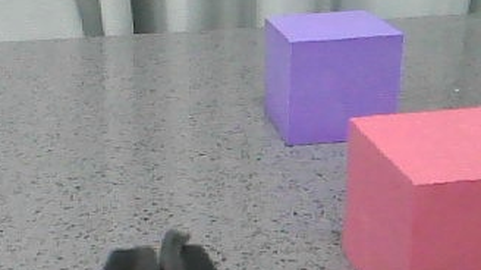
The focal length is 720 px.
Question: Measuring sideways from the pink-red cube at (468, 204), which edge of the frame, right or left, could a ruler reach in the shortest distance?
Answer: right

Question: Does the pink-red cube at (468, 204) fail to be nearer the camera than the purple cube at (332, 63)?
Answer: no

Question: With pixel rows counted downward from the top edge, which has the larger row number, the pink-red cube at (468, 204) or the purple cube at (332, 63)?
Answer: the pink-red cube

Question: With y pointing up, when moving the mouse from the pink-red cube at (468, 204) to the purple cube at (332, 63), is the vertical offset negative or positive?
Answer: positive

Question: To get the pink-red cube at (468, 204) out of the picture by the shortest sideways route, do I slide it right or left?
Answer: right

